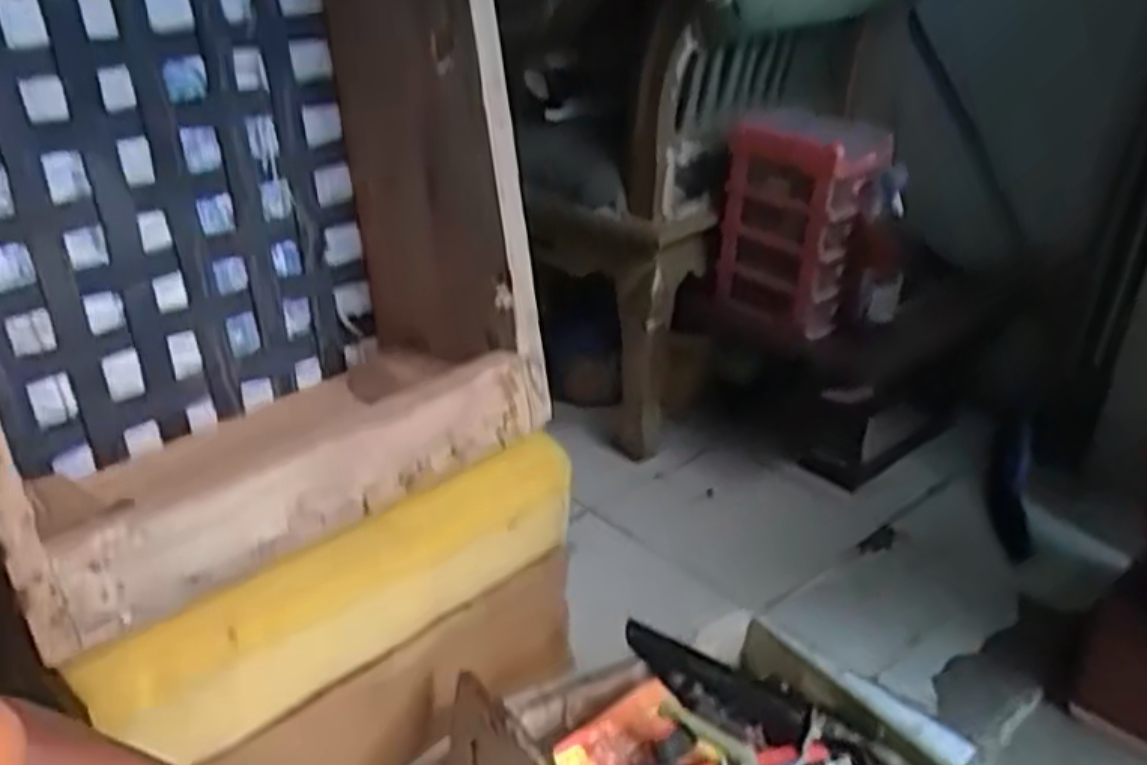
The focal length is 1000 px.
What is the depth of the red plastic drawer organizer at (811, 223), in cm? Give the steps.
Edge pixels: (822, 115), (751, 319)
Actual size ≈ 30.7 cm
Size in pixels = √((822 - 751)² + (319 - 115)²) = 216 px
Distance from the camera = focal length × actual size / size in pixels = 1000 × 30.7 / 216 = 142.1 cm
